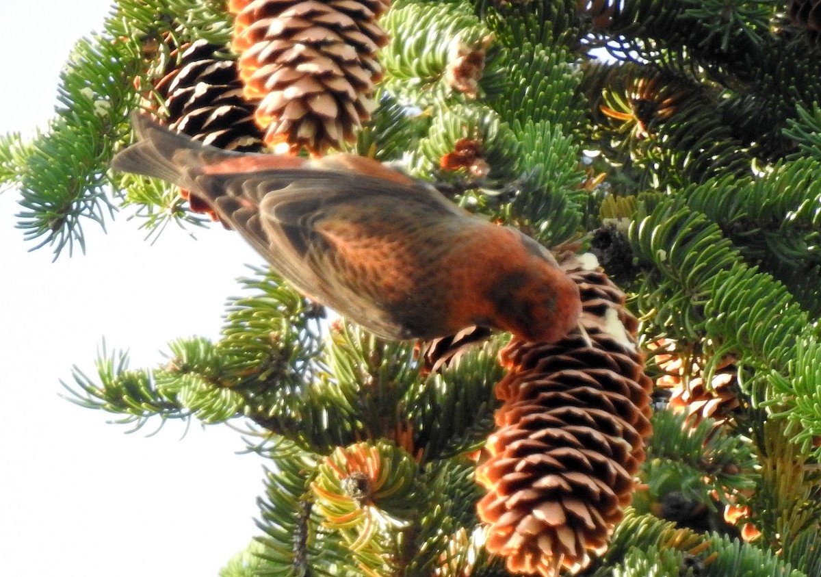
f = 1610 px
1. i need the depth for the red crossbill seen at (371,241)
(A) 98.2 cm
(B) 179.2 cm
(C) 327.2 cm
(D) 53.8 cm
D
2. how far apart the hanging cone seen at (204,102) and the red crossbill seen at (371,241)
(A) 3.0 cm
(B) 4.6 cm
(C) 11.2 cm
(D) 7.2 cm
D
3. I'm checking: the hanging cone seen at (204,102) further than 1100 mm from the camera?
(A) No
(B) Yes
A
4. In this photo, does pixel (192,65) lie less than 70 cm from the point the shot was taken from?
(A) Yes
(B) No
A
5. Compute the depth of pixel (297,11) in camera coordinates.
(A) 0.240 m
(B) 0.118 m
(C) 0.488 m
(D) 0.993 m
C
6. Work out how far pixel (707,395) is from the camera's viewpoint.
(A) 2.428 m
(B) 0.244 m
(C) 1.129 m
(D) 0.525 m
D
